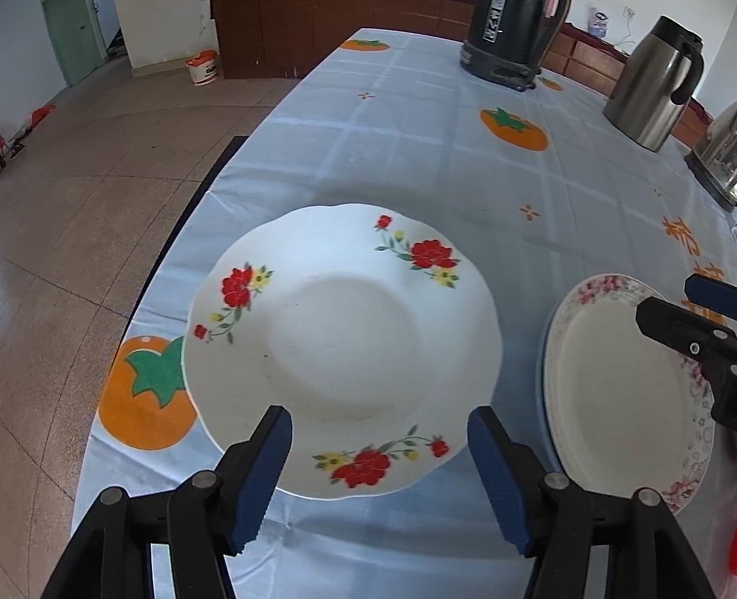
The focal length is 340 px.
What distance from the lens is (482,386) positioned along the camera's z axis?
0.552 feet

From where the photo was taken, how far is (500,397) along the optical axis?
19.1 centimetres

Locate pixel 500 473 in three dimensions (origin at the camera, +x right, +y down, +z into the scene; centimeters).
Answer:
(3.6, 4.8, 8.0)

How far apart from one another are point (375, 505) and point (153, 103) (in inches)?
122.97

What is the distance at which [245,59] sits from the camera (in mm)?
2005

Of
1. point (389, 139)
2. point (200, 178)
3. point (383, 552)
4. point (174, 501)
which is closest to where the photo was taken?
point (174, 501)

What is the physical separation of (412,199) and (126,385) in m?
0.260

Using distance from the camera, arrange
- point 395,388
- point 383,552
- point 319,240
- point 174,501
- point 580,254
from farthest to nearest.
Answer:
1. point 580,254
2. point 319,240
3. point 395,388
4. point 383,552
5. point 174,501

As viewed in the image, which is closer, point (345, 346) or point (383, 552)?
point (383, 552)

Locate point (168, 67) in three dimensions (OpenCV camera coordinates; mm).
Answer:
(-2036, -2399, 2417)

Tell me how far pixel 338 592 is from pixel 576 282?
27.5 centimetres

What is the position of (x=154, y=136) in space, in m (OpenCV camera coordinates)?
(-1.431, -1.120, 1.762)

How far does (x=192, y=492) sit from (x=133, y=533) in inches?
0.85

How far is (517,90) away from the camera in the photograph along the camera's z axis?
0.425 m

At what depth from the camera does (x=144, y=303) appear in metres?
0.215

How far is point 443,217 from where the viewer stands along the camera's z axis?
0.862 feet

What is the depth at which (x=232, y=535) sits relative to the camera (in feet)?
0.189

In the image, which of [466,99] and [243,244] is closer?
[243,244]

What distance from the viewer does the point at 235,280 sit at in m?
0.200

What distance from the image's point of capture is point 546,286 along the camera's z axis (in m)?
0.235

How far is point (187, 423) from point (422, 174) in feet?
0.886

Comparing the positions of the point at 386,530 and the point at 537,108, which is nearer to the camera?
the point at 386,530

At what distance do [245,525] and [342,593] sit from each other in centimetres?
12.3
